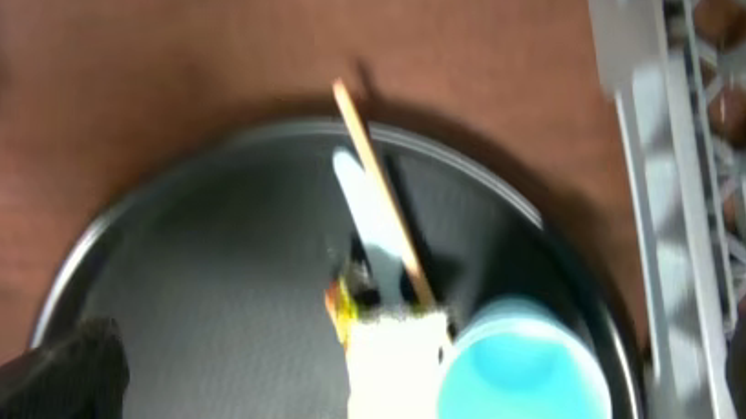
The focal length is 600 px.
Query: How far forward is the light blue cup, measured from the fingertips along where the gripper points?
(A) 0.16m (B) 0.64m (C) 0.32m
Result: A
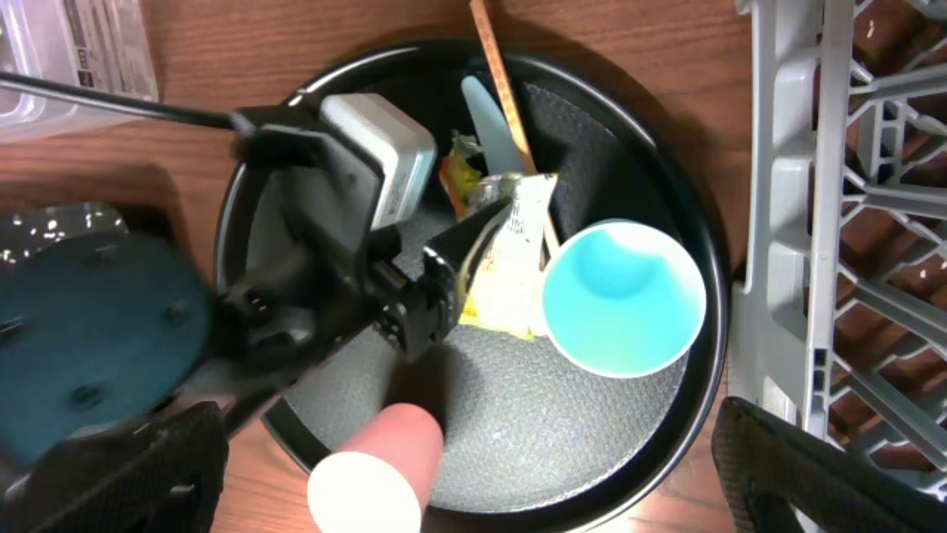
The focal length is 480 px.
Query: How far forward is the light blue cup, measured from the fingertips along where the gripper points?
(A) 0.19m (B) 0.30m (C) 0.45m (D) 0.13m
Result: A
